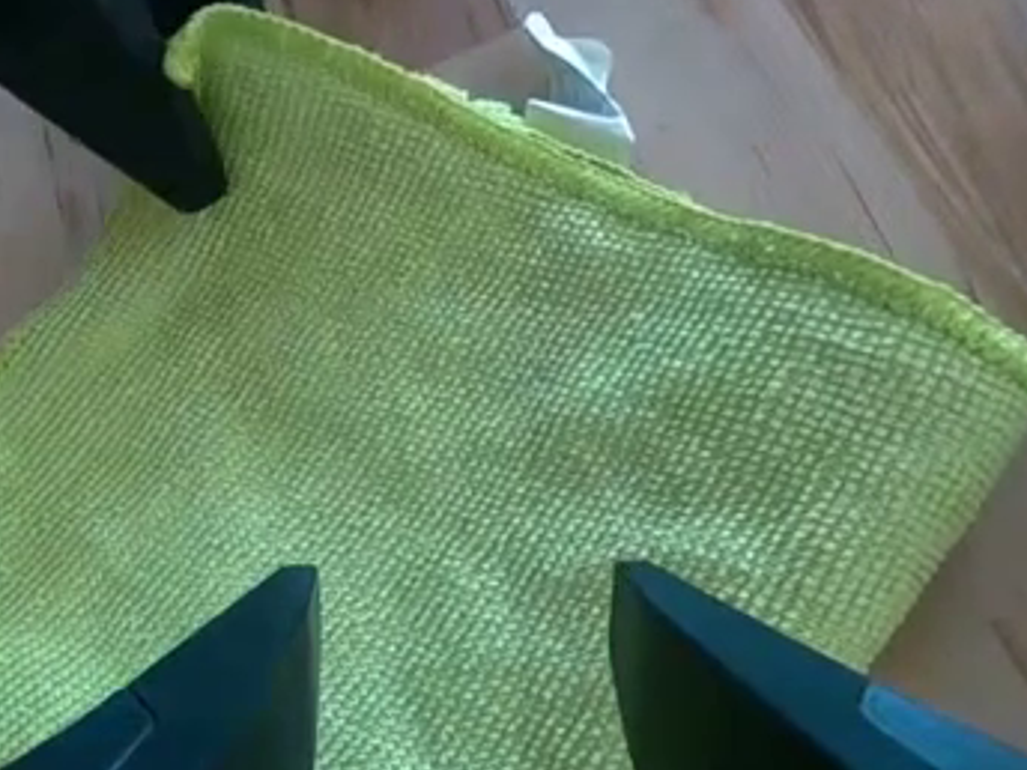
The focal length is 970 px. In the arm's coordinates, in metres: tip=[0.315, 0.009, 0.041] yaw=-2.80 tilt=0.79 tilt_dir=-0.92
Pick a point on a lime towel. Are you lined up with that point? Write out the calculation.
Lime towel: at (458, 374)
Going straight down, the gripper lands at: (529, 661)
Error right in the image ~ -0.009 m
Error up in the image ~ 0.048 m
Image right, in the arm's axes = (cos(yaw), sin(yaw)) = (cos(-2.80), sin(-2.80)) = (-0.942, -0.335)
Image up, in the arm's axes = (-sin(yaw), cos(yaw)) = (0.335, -0.942)
Move = error right * image right + error up * image up = -0.009 * (-0.942, -0.335) + 0.048 * (0.335, -0.942) = (0.025, -0.042) m
New position = tip + move = (0.315, 0.009) + (0.025, -0.042) = (0.340, -0.033) m
Distance to move = sqrt(0.025**2 + (-0.042)**2) = 0.049 m
Lined up (within 0.02 m)? 0.049 >= 0.02, so no
